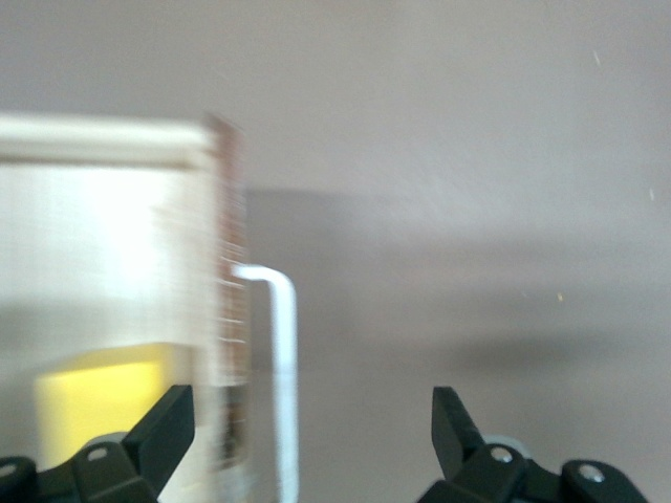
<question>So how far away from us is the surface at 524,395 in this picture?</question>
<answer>about 0.454 meters</answer>
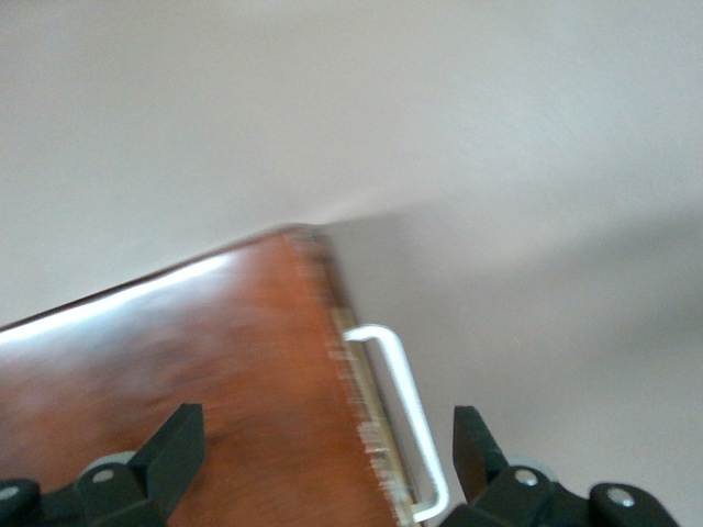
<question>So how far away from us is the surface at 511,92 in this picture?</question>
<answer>about 0.464 meters</answer>
